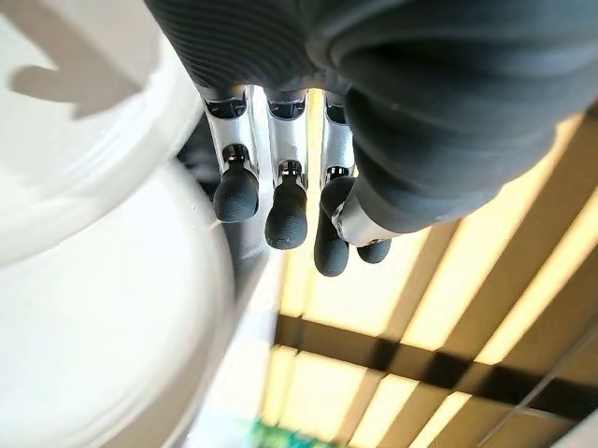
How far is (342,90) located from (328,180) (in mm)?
54

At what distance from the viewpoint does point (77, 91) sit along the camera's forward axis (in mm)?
158

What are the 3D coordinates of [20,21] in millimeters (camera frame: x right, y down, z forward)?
(-142, -109, 141)

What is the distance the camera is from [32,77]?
14.8 centimetres

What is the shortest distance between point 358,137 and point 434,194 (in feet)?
0.071

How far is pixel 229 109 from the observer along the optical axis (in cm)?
13.0

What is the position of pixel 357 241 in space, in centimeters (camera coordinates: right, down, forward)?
(1.9, 0.0, 10.8)

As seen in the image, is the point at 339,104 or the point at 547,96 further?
the point at 339,104

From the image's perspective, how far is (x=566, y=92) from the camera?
4.4cm

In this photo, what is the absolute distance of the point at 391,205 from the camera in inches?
2.83

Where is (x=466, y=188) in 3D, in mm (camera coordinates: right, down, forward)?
(34, -11, 62)

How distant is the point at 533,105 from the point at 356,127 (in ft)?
0.106

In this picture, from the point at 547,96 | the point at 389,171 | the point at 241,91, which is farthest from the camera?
the point at 241,91

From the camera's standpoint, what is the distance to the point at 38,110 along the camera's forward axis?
15.1cm

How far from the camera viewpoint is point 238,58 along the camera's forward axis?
84mm

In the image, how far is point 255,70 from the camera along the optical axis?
0.088 m

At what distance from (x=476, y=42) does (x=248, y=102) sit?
4.35 inches

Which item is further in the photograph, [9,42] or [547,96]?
[9,42]

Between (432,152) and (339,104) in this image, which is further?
(339,104)

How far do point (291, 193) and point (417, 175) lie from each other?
87mm

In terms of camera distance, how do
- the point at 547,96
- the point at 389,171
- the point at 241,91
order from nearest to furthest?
1. the point at 547,96
2. the point at 389,171
3. the point at 241,91

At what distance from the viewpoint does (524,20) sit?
0.123 feet

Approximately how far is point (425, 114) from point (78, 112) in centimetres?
18.7
